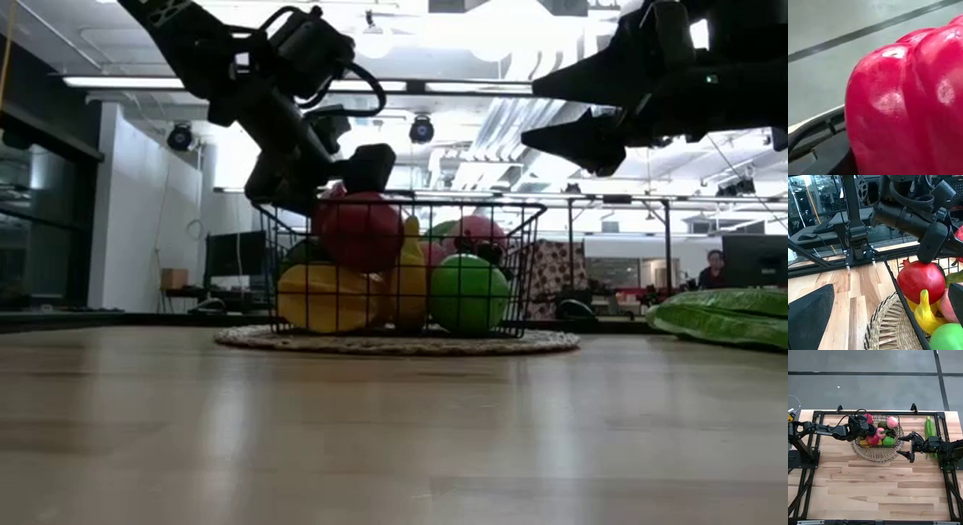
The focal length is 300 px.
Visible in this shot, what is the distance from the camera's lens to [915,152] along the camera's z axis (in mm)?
74

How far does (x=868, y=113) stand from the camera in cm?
7.8

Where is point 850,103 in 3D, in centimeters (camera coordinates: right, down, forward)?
(-0.6, 0.4, 8.3)

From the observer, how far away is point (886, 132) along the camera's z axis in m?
0.08

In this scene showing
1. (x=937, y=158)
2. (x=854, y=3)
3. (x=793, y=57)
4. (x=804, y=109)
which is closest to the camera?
(x=937, y=158)

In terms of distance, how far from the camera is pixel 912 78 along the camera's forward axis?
0.07m

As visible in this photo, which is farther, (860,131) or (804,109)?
(804,109)

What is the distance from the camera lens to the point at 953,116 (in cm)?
6.7

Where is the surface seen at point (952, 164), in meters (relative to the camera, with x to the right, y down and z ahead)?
(0.018, 0.019, 0.070)

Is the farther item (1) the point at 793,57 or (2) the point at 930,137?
(1) the point at 793,57

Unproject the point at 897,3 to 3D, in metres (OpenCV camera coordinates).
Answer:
(0.138, -0.527, 1.872)

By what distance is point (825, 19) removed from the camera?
1919 mm

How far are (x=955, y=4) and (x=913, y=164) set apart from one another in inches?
70.99

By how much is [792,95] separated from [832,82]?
0.19m

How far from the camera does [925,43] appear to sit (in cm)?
7.8

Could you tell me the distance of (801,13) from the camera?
2022 millimetres

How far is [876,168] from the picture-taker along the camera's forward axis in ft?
0.26

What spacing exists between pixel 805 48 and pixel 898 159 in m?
1.75

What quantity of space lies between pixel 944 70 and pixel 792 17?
6.729 feet

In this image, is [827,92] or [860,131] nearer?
[860,131]

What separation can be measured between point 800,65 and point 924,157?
1.66m

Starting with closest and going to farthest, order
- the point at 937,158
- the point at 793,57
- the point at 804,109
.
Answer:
the point at 937,158
the point at 804,109
the point at 793,57
